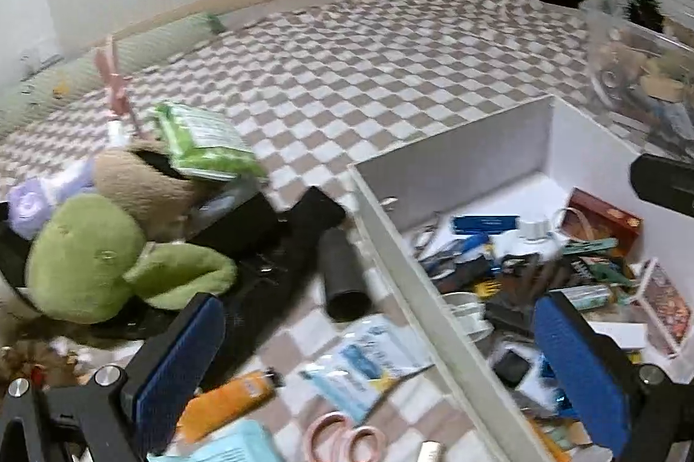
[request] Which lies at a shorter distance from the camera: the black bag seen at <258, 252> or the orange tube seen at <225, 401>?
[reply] The orange tube.
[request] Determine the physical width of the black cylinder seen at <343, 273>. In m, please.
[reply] 0.042 m
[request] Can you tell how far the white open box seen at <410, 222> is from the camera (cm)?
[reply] It's 41.7 cm away.
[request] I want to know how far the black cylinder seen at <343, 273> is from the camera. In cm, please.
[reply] 34.4 cm.
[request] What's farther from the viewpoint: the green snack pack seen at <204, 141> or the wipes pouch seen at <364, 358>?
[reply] It would be the green snack pack.
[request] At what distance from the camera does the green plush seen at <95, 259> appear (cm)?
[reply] Somewhere near 28.9 cm.
